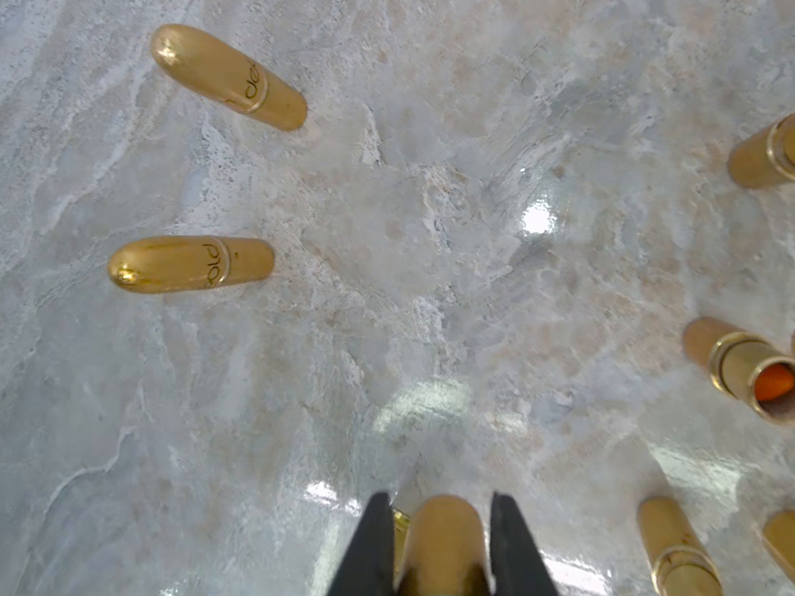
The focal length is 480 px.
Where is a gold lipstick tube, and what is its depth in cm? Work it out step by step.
Pixel: (197, 58)
Endpoints: (215, 101), (242, 53)
Size in pixels = √((242 − 215)² + (101 − 53)²) = 55 px
Actual size ≈ 1.8 cm
Depth = focal length × actual size ÷ size in pixels = 480 × 1.8 ÷ 55 = 15.7 cm
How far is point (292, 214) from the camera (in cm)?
21.4
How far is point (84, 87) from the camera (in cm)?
23.7
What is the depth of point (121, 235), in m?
0.232
